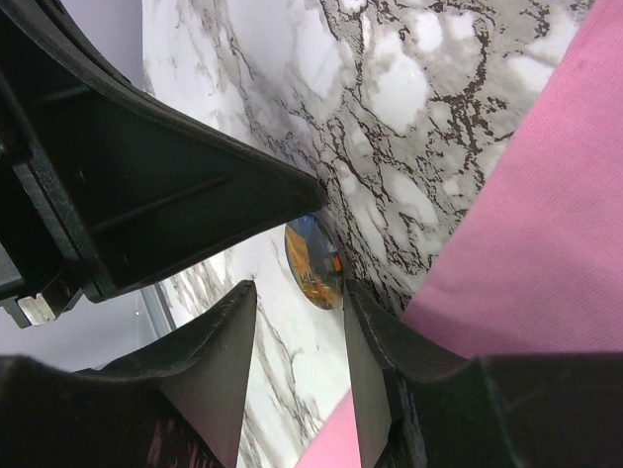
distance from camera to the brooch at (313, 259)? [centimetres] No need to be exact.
15 centimetres, roughly.
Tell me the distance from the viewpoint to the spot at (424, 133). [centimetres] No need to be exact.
Depth: 11 centimetres.
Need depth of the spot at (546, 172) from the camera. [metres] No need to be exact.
0.08 metres from the camera.
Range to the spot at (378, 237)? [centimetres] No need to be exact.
The spot at (378, 237) sits about 14 centimetres away.
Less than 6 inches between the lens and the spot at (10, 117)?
yes
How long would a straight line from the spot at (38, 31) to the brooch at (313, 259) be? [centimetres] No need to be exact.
I get 11 centimetres.
